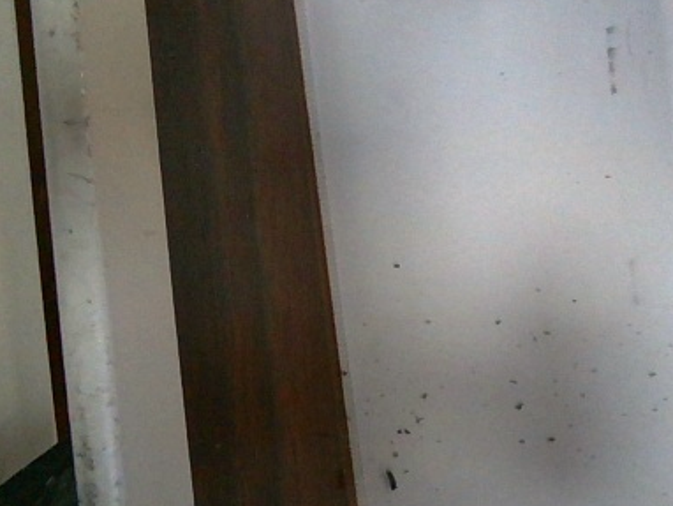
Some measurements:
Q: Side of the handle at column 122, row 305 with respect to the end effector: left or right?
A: Left
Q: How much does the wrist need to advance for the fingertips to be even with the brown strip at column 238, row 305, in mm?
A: 85 mm
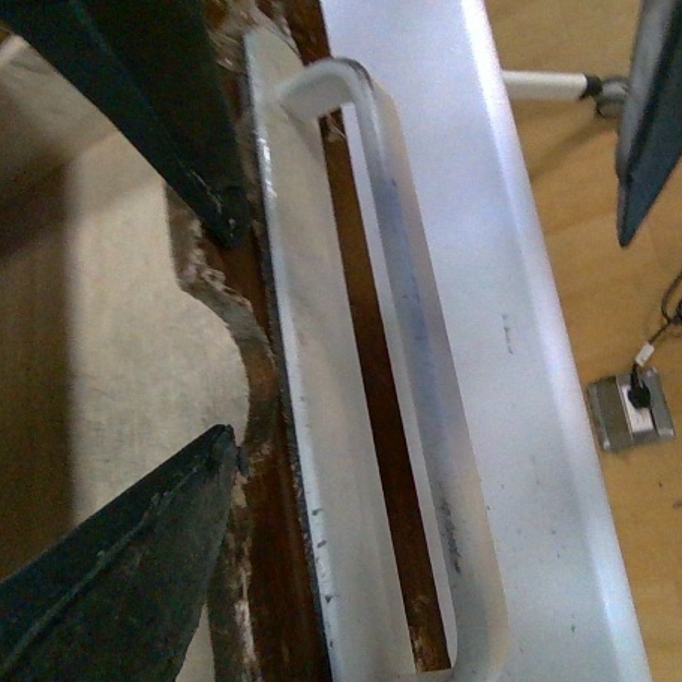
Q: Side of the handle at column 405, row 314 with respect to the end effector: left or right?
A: Left
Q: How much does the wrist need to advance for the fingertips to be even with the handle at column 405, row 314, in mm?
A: 45 mm
